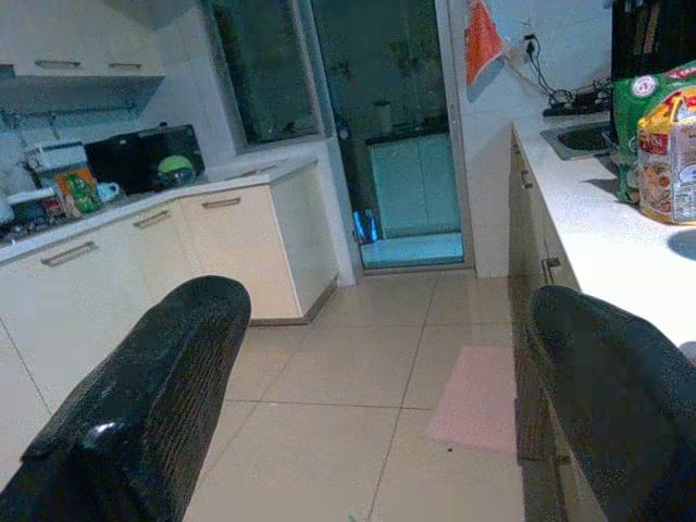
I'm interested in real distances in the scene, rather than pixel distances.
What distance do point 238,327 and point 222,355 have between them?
1.1cm

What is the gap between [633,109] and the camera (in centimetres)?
53.3

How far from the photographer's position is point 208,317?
0.257 ft

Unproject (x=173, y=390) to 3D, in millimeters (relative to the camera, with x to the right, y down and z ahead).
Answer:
(-27, 19, 66)

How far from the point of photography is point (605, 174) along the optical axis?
722 millimetres

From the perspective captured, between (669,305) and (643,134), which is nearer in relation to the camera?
(669,305)

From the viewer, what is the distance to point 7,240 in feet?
4.084

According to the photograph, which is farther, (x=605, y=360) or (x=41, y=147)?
(x=41, y=147)

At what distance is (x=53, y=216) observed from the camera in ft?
4.951

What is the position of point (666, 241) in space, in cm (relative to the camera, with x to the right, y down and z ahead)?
(32.0, -2.2, 44.8)

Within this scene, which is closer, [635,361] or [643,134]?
[635,361]

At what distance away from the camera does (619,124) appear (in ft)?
1.838

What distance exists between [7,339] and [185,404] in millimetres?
1438

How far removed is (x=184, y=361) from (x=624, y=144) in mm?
636

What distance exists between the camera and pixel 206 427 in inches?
3.09

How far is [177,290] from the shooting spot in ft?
0.284

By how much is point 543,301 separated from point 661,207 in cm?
49.9
